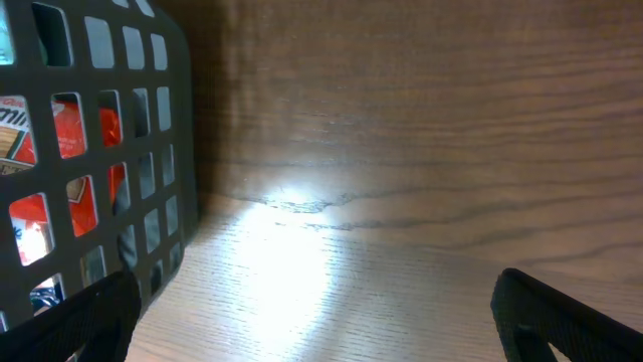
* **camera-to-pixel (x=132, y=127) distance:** 167 millimeters
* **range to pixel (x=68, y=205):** 132 millimeters
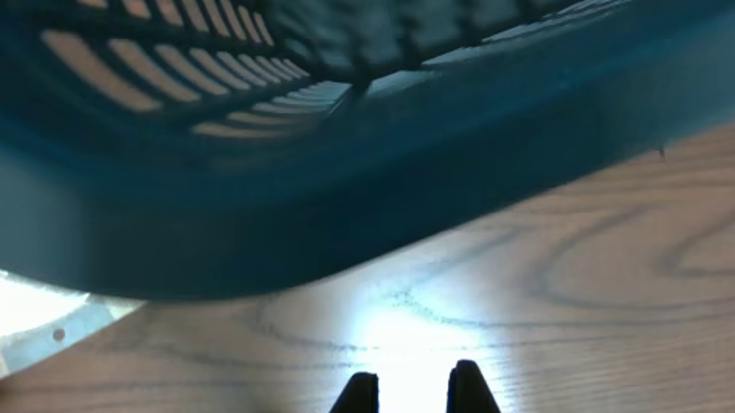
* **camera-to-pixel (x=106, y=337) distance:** 376 millimeters
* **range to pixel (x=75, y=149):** 76 millimeters
